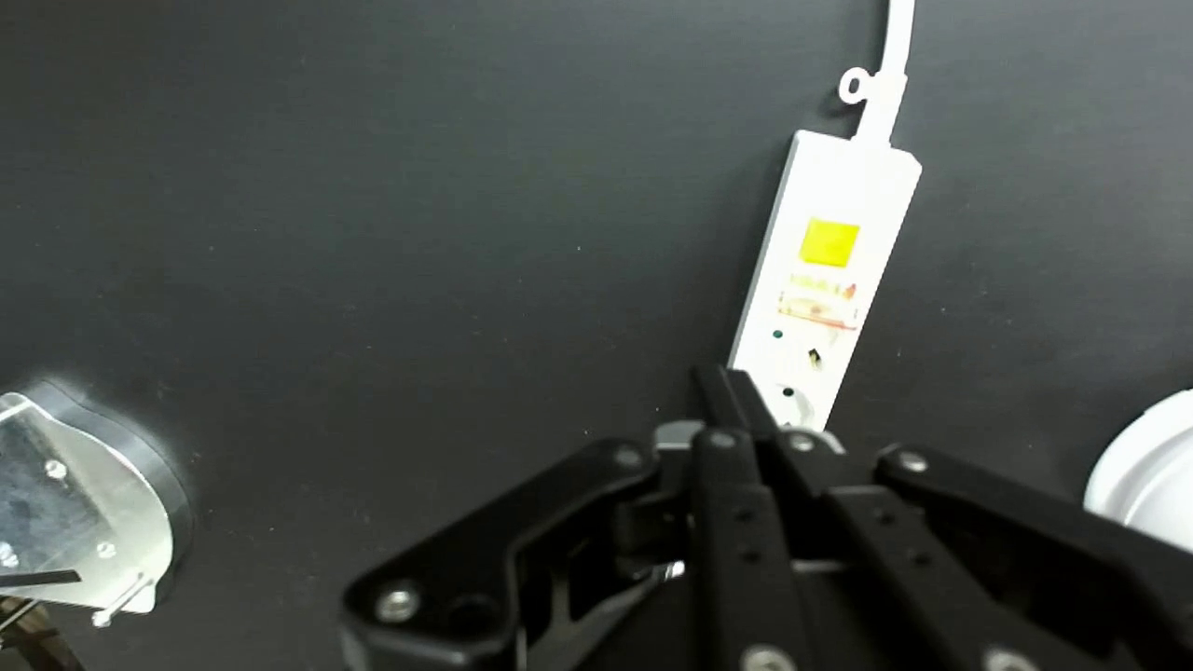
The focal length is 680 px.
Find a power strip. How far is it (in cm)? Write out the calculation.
Pixel: (848, 192)
Endpoints: (779, 185), (899, 231)
Size in pixels = √((899 - 779)² + (231 - 185)²) = 129 px
True size ≈ 5.5 cm
Depth = focal length · true size / size in pixels = 680 · 5.5 / 129 = 29.0 cm
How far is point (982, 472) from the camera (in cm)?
11.7
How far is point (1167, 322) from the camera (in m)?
0.32
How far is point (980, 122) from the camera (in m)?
0.30
